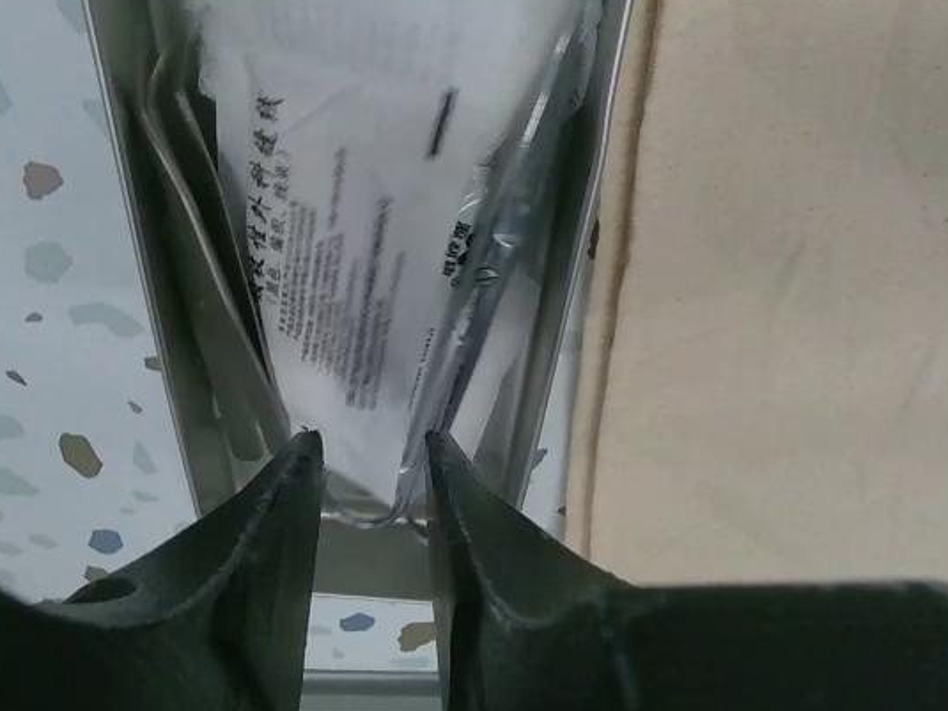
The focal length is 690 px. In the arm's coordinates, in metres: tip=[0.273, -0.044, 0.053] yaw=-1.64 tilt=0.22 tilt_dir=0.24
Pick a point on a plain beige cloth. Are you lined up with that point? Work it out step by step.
Plain beige cloth: at (778, 435)
Where the gripper would land: (383, 386)
Offset right in the image ≈ 0.110 m
Offset up in the image ≈ -0.030 m
Image right, in the arm's axes = (cos(yaw), sin(yaw)) = (cos(-1.64), sin(-1.64)) = (-0.069, -0.998)
Image up, in the arm's axes = (-sin(yaw), cos(yaw)) = (0.998, -0.069)
Move = offset right · image right + offset up · image up = 0.110 · (-0.069, -0.998) + (-0.030) · (0.998, -0.069) = (-0.038, -0.108) m
New position = tip + move = (0.273, -0.044) + (-0.038, -0.108) = (0.235, -0.152) m
Distance to move = √((-0.038)² + (-0.108)²) = 0.114 m
Lined up (within 0.02 m)? 0.114 ≥ 0.02, so no
